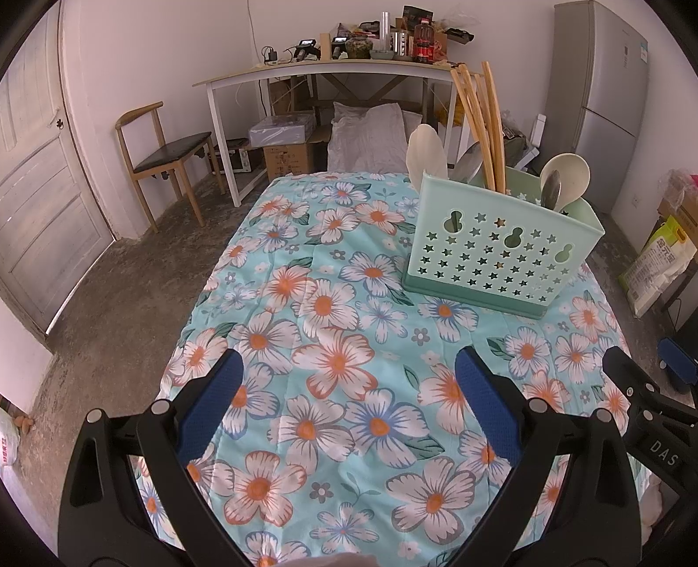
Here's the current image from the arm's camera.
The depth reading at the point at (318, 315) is 0.254 m.
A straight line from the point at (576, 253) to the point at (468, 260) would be 0.114 m long.
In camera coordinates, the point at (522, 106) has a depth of 1.472 m.
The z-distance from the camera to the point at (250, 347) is 0.231 m.
